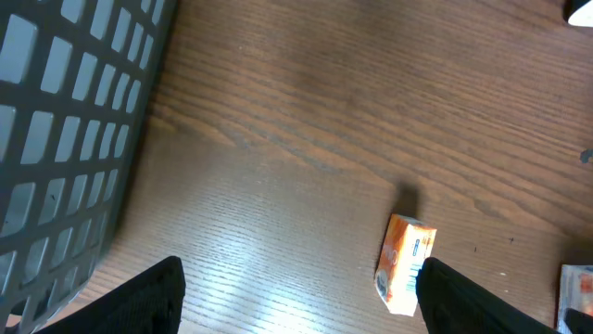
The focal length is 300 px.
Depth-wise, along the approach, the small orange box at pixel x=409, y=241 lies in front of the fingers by 0.122 metres.
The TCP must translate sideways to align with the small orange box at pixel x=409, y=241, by 0.090 metres to the right.
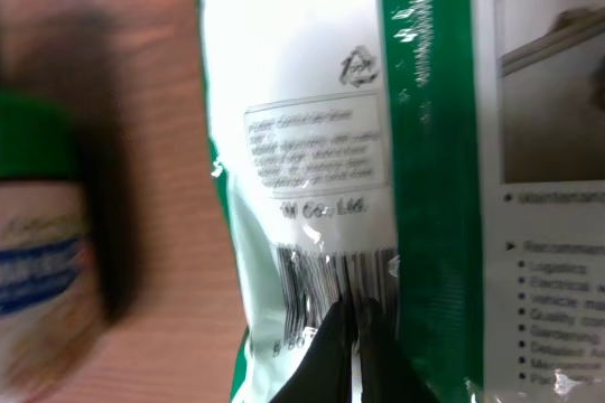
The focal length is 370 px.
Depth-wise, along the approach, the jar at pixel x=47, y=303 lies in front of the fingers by 0.007 metres.
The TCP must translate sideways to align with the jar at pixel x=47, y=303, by 0.084 metres to the left.
